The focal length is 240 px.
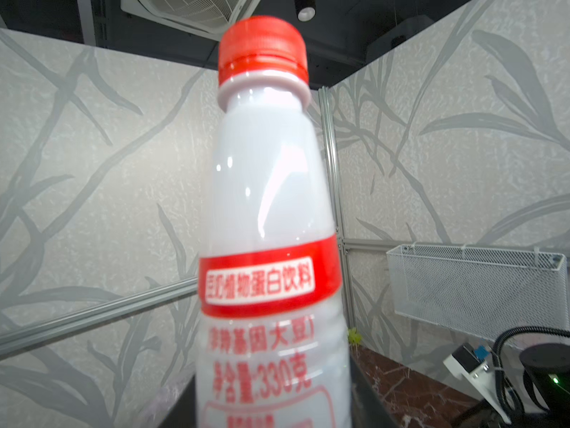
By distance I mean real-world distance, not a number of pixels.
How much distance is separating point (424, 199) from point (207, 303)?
79.8cm

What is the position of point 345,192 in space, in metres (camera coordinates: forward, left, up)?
(0.951, -0.235, 0.079)

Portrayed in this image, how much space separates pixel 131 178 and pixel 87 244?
0.165 meters

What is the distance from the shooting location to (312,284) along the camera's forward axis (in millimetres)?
66

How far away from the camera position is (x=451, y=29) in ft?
2.052

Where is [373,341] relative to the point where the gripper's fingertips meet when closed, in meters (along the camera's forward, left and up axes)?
(0.853, -0.346, -0.415)

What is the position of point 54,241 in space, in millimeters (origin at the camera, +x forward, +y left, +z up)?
(487, 481, -54)

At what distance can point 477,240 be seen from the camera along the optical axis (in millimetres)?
645

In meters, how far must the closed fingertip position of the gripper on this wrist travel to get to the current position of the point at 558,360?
0.420

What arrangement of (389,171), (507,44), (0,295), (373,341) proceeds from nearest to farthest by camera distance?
(0,295), (507,44), (389,171), (373,341)

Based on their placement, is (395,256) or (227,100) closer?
(227,100)

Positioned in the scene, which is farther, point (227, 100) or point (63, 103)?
point (63, 103)

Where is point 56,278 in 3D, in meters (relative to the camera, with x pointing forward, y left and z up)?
(0.488, 0.477, -0.125)

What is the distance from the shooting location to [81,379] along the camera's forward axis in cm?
50.7

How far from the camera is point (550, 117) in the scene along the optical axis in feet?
1.696

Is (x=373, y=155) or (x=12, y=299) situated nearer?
(x=12, y=299)

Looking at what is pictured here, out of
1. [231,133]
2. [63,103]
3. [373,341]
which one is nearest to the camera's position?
[231,133]

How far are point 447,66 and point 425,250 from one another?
47.4 centimetres

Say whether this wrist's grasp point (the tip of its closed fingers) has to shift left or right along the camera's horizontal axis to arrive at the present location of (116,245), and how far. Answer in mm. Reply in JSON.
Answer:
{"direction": "left", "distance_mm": 392}

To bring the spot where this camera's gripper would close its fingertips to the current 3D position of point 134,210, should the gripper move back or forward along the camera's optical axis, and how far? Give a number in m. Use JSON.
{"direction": "forward", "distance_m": 0.480}

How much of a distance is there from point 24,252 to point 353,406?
2.185ft

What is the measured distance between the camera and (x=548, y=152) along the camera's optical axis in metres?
0.527

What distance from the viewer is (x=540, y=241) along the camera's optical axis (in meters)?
0.554

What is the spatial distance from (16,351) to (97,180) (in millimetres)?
342

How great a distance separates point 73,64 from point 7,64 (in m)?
0.102

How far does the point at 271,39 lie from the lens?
7.8 centimetres

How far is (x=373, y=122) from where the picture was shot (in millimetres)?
819
